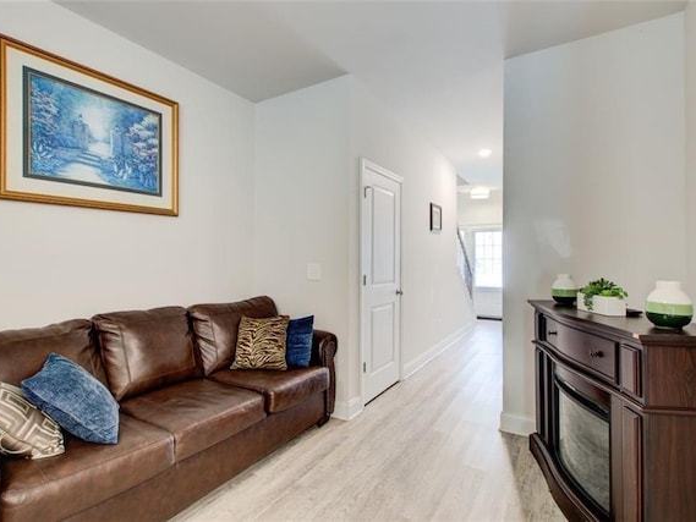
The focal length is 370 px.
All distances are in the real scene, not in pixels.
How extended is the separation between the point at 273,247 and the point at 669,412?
2.84m

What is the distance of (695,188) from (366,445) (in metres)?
2.53

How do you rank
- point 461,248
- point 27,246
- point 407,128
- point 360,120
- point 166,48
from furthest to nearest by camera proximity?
point 461,248 > point 407,128 > point 360,120 > point 166,48 > point 27,246

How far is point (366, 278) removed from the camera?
322cm

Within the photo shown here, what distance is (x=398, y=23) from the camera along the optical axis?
231 cm

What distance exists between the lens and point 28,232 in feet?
6.80

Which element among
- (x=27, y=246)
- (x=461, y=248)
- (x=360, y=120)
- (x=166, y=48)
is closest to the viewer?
(x=27, y=246)

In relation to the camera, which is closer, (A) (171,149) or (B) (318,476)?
(B) (318,476)

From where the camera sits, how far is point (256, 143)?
347cm

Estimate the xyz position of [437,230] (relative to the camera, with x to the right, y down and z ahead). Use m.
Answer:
(1.22, -0.42, 5.00)

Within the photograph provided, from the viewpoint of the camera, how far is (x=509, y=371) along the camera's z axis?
2745mm

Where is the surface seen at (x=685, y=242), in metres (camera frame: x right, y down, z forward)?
(2.02, -0.11, 2.16)

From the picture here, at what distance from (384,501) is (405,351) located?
2105 mm

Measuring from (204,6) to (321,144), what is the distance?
3.99ft

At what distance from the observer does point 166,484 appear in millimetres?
1725

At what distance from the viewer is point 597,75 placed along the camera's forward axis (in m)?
2.42

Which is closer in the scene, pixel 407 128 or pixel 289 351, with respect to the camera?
pixel 289 351

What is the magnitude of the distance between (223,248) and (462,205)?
20.6 feet

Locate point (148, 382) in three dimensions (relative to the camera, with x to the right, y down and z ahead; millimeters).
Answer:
(-1185, 721, 2217)

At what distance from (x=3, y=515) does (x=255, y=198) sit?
2651mm

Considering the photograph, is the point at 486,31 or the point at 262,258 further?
the point at 262,258

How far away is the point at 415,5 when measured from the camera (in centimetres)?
213

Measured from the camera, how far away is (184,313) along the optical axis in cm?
262
